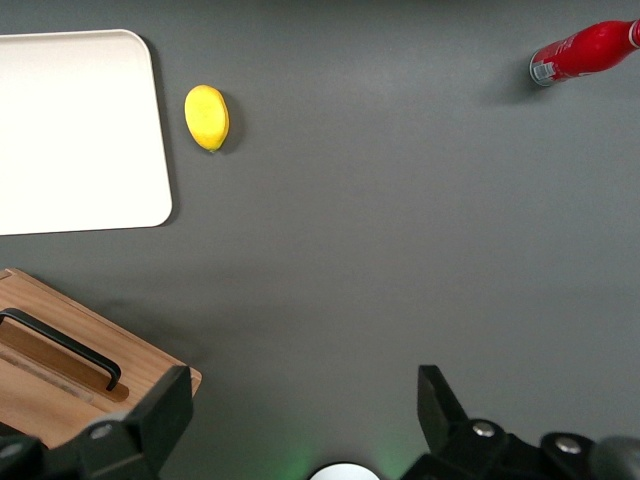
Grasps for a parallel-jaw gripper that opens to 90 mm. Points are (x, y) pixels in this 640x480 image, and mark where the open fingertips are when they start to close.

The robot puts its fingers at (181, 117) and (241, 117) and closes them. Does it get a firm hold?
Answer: Yes

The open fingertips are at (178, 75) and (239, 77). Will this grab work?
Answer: No

